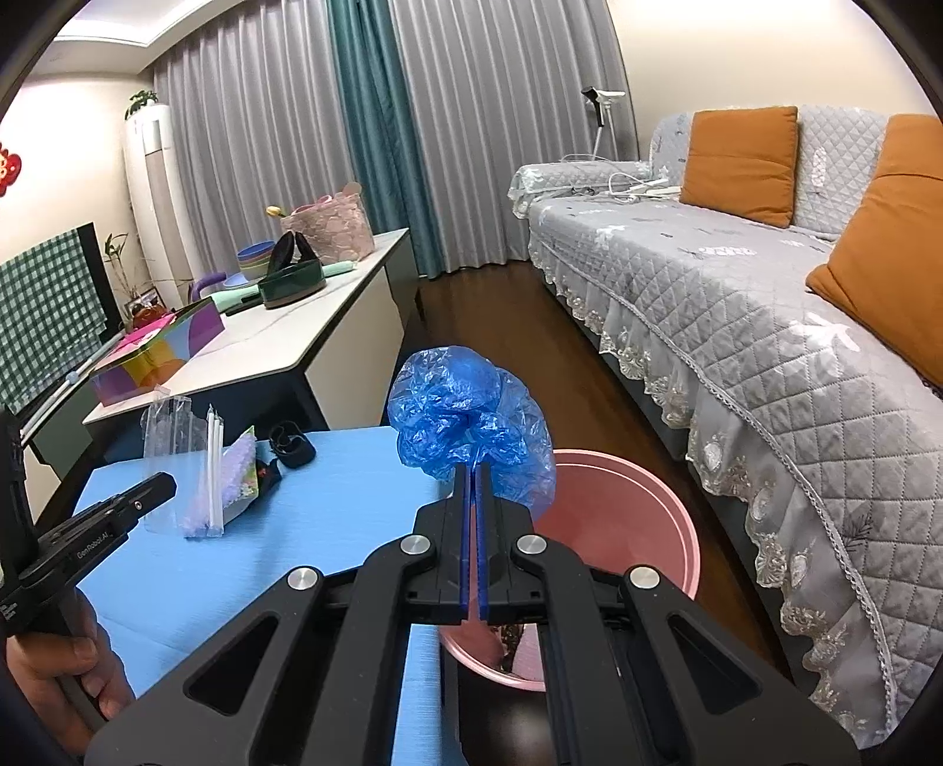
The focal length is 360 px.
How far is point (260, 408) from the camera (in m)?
0.392
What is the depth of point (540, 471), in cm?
13.7
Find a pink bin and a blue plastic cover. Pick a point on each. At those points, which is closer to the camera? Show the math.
Pink bin: pixel (617, 514), depth ≈ 35.9 cm
Blue plastic cover: pixel (457, 408), depth ≈ 13.3 cm
Depths: 13.3 < 35.9
Closer to the camera: blue plastic cover
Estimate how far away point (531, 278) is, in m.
1.829
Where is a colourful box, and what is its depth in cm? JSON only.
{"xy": [198, 323], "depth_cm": 52.1}
